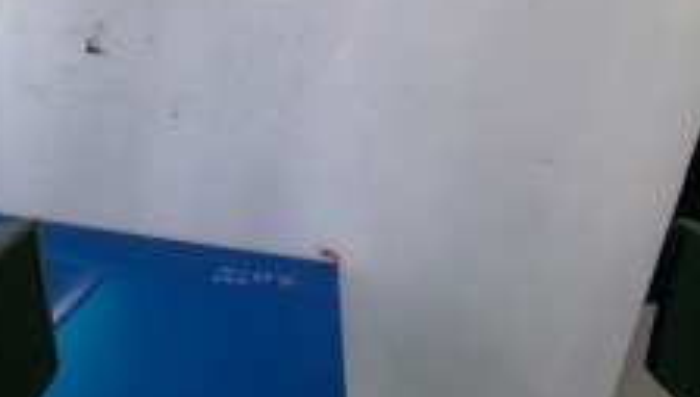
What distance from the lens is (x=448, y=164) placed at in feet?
0.98

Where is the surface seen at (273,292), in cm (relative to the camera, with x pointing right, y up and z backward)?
(-3.0, -3.7, -26.2)

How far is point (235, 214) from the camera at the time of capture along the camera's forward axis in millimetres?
300

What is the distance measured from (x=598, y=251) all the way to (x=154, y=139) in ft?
0.67

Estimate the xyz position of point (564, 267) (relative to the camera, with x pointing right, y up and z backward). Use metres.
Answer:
(0.096, -0.032, -0.316)

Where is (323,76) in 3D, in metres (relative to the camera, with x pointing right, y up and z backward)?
(-0.012, 0.050, -0.286)

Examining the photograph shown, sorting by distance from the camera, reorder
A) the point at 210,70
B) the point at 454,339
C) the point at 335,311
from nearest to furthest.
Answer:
the point at 335,311 → the point at 210,70 → the point at 454,339

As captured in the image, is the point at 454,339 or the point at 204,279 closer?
the point at 204,279

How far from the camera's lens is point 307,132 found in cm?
29.2

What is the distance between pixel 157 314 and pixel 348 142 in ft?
0.37

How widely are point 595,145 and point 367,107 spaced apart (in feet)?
0.33

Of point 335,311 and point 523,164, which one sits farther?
point 523,164

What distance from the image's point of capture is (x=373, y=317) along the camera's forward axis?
1.043 feet

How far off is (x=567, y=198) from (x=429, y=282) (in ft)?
0.23

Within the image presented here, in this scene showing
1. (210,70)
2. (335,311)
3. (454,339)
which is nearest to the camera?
(335,311)

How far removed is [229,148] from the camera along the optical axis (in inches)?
11.49

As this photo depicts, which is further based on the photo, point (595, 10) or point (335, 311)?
point (595, 10)

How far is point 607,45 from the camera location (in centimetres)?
29.0

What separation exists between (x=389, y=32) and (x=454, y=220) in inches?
3.40

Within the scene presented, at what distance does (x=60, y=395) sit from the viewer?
6.87 inches

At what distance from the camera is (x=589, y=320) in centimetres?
32.5

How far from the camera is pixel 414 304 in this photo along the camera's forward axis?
1.042 ft

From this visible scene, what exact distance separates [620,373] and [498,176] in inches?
4.70
